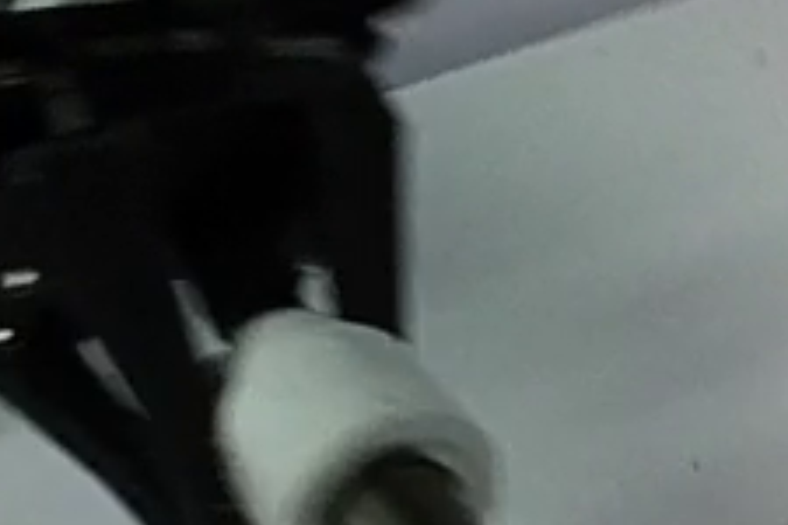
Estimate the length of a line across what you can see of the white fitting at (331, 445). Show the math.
True span ≈ 3.5 cm
Endpoints: (249, 514), (422, 371)
Apparent span = √((422 - 249)² + (514 - 371)²) = 224 px
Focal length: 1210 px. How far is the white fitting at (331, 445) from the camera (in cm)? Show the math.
Distance from the camera = focal length · true span / apparent span = 1210 · 3.5 / 224 = 18.9 cm
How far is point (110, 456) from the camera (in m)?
0.213
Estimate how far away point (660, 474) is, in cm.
47.9
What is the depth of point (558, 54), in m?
0.736
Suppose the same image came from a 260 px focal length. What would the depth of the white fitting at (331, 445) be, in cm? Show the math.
Distance from the camera = focal length · true span / apparent span = 260 · 3.5 / 224 = 4.1 cm
